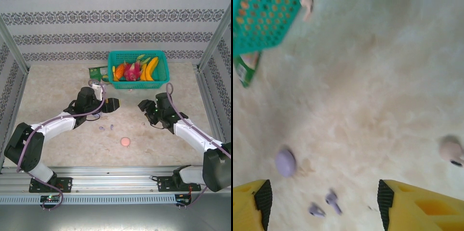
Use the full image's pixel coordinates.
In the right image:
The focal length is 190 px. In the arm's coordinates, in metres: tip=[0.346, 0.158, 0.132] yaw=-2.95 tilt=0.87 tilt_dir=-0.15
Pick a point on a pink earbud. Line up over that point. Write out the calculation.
Pink earbud: at (454, 151)
Going straight down, the gripper lands at: (423, 138)
Offset right in the picture ≈ 0.027 m
Offset up in the picture ≈ -0.003 m
Picture right, in the arm's axes = (cos(yaw), sin(yaw)) = (cos(-2.95), sin(-2.95)) = (-0.982, -0.190)
Picture up, in the arm's axes = (-sin(yaw), cos(yaw)) = (0.190, -0.982)
Move = offset right × picture right + offset up × picture up = 0.027 × (-0.982, -0.190) + (-0.003) × (0.190, -0.982) = (-0.027, -0.002) m
Target = tip + move = (0.346, 0.158) + (-0.027, -0.002) = (0.319, 0.156) m
Distance to move = √((-0.027)² + (-0.002)²) = 0.027 m
Already lined up (within 0.02 m)? 0.027 ≥ 0.02, so no
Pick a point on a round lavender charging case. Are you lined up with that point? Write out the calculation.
Round lavender charging case: at (286, 162)
Going straight down, the gripper lands at: (423, 138)
Offset right in the picture ≈ -0.209 m
Offset up in the picture ≈ -0.086 m
Picture right, in the arm's axes = (cos(yaw), sin(yaw)) = (cos(-2.95), sin(-2.95)) = (-0.982, -0.190)
Picture up, in the arm's axes = (-sin(yaw), cos(yaw)) = (0.190, -0.982)
Move = offset right × picture right + offset up × picture up = -0.209 × (-0.982, -0.190) + (-0.086) × (0.190, -0.982) = (0.189, 0.124) m
Target = tip + move = (0.346, 0.158) + (0.189, 0.124) = (0.535, 0.282) m
Distance to move = √(0.189² + 0.124²) = 0.226 m
Lined up (within 0.02 m)? 0.226 ≥ 0.02, so no
